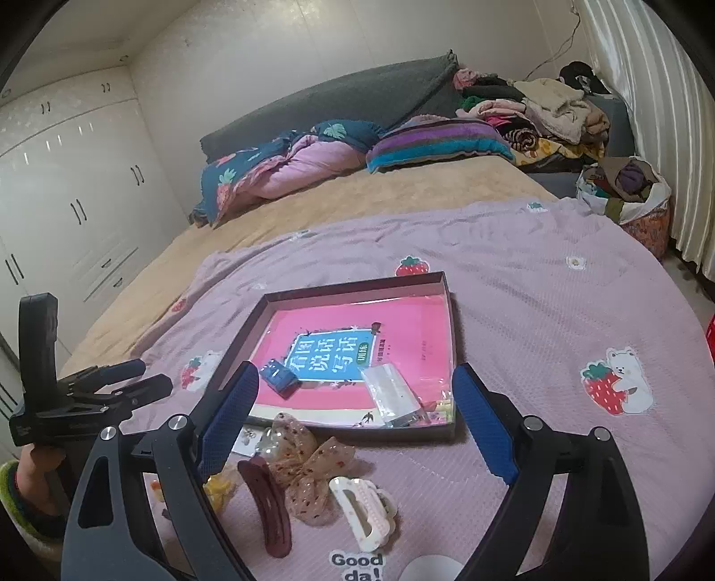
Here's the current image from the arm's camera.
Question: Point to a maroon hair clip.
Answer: <266, 505>

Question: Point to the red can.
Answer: not in view

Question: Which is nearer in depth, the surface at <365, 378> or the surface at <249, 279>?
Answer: surface at <365, 378>

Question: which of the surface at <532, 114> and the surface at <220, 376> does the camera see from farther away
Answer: surface at <532, 114>

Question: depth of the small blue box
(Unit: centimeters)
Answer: 32.0

